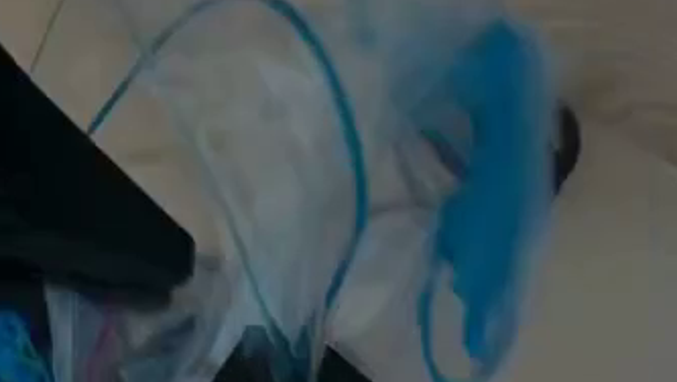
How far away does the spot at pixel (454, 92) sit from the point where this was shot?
~20.9 cm
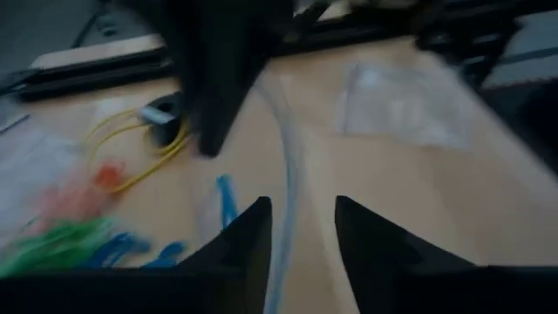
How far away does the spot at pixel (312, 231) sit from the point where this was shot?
~27.8 cm
